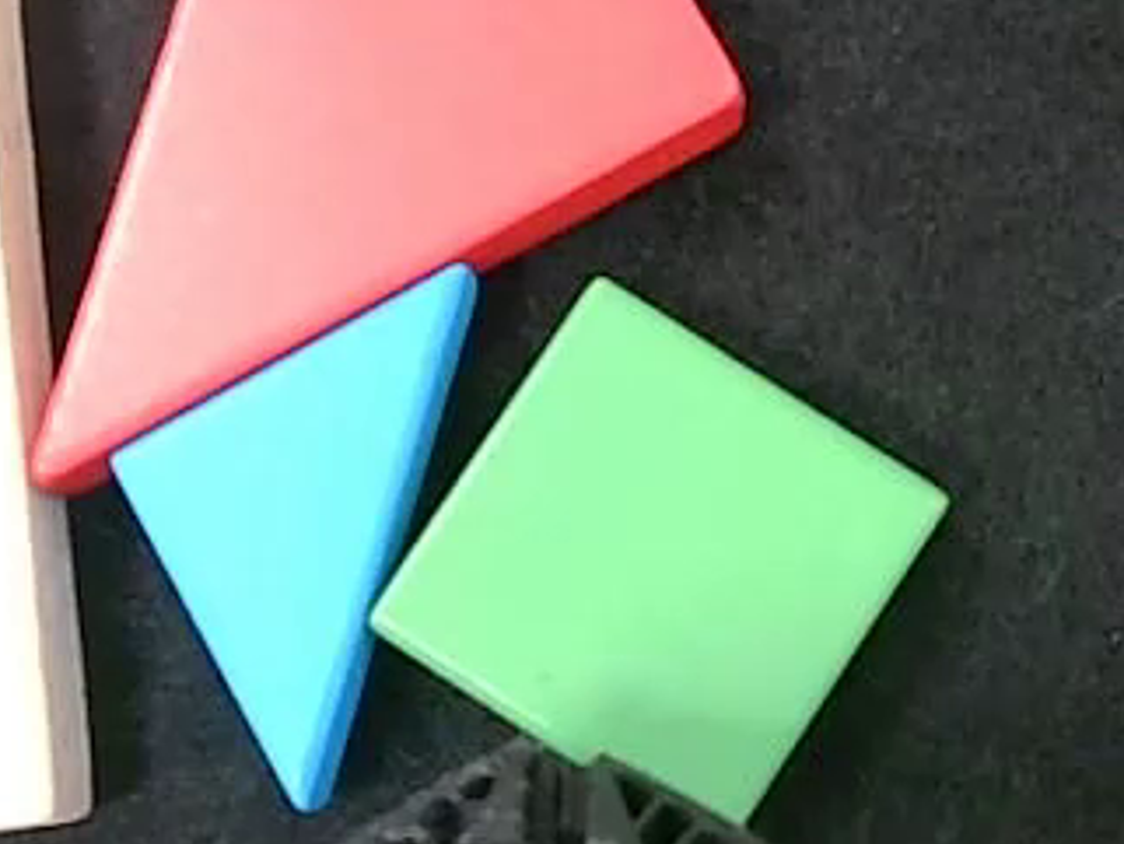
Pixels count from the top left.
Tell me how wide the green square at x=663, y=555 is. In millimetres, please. 34 mm
